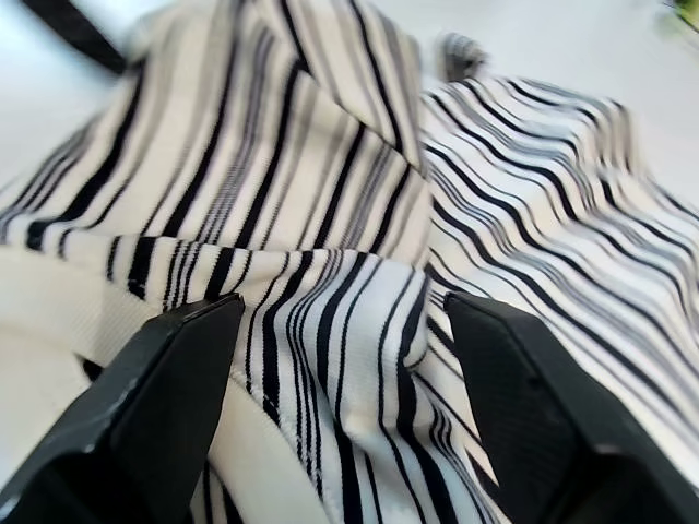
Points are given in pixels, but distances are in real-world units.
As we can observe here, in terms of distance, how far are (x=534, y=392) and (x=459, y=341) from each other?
28 mm

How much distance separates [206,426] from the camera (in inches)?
3.09

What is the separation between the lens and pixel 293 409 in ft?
0.31

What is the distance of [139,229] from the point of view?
0.10 metres

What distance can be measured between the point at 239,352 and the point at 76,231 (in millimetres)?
58

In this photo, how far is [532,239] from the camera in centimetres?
16.6

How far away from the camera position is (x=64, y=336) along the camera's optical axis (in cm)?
8.4

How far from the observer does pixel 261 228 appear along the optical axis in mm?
113

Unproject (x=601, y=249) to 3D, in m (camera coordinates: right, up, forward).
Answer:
(0.132, 0.017, 0.173)

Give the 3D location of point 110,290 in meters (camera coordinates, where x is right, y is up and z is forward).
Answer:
(-0.065, -0.002, 0.091)

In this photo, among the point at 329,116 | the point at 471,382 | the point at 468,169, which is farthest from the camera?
the point at 468,169

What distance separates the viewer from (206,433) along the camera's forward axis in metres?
0.08

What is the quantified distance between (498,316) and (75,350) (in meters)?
0.10

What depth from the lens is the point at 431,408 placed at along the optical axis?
0.333ft

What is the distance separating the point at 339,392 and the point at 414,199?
87mm

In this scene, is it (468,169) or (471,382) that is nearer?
(471,382)

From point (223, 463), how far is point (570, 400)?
8.2cm

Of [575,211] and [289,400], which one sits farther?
[575,211]

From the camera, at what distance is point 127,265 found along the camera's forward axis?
93mm

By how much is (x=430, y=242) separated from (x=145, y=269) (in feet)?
0.35

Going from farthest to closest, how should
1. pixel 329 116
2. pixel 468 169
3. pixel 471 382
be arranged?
1. pixel 468 169
2. pixel 329 116
3. pixel 471 382

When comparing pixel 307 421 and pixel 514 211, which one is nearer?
pixel 307 421

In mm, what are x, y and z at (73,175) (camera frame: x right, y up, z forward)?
(-85, 33, 103)
